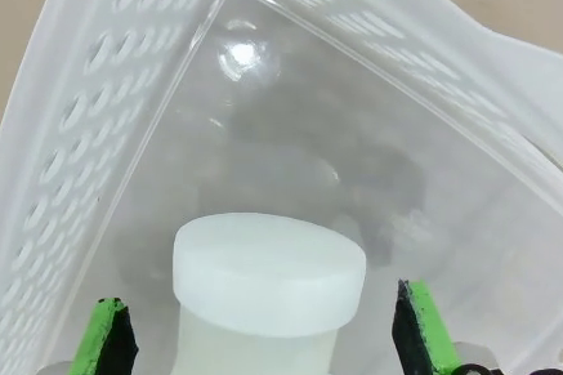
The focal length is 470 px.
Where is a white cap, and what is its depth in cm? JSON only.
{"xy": [262, 275], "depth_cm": 11.0}
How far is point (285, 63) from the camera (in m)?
0.132
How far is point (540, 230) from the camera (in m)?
0.150
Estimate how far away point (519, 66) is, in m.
0.059
